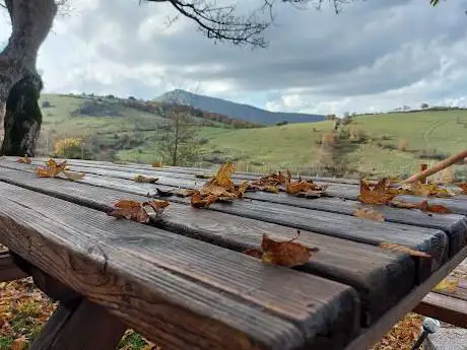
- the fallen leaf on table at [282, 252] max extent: 3.7in
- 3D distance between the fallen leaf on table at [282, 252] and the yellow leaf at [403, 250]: 7.0in
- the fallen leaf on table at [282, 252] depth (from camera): 33.2in
